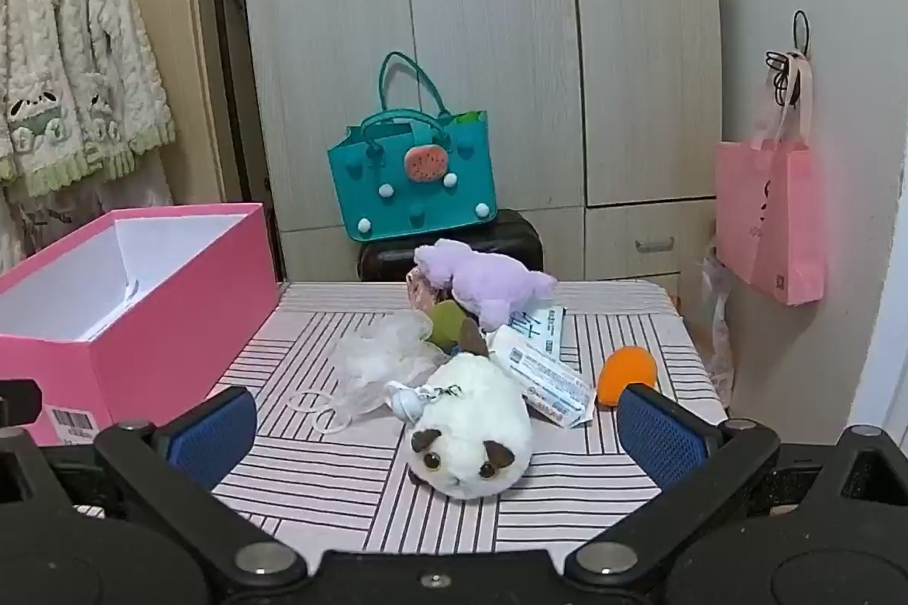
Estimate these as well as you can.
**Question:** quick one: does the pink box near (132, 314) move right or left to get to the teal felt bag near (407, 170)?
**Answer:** right

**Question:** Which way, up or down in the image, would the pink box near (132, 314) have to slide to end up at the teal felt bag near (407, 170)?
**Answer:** up

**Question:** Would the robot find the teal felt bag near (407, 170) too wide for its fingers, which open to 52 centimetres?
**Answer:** No

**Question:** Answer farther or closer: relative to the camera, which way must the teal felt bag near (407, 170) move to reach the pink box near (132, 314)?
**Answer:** closer

